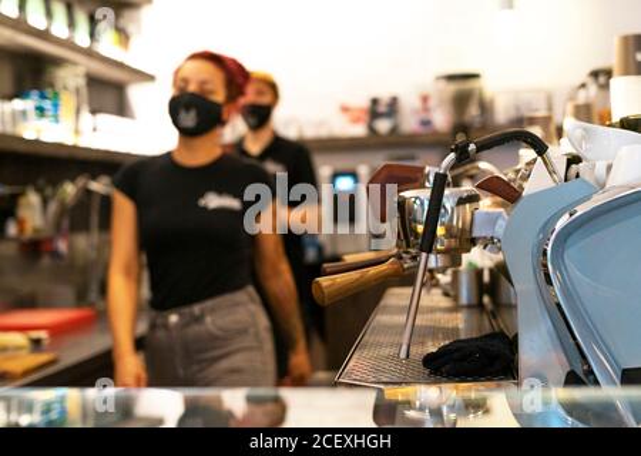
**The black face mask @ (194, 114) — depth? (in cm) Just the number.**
279.1

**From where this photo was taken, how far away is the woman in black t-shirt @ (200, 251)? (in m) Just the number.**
3.455

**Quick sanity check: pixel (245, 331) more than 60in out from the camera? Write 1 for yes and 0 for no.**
1

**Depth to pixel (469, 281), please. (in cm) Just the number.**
304.7

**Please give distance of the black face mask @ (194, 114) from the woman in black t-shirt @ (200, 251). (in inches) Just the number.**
29.6

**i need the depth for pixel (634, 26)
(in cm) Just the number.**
242.6

